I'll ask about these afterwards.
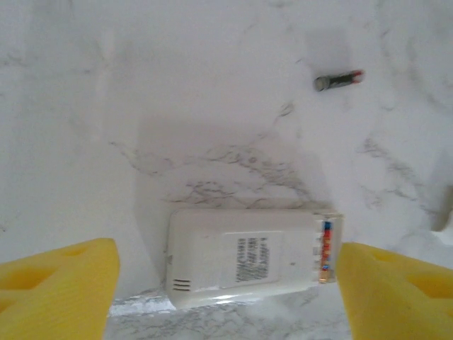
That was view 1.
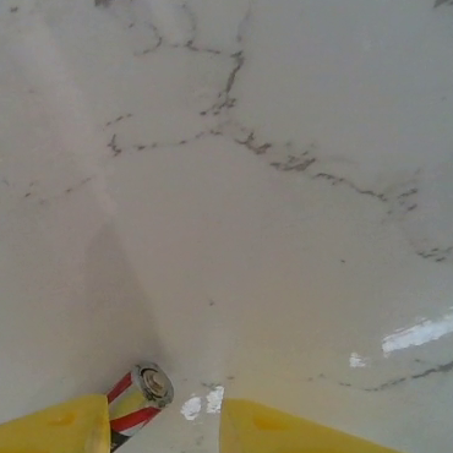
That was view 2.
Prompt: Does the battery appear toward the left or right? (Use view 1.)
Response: right

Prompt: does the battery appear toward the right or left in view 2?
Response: left

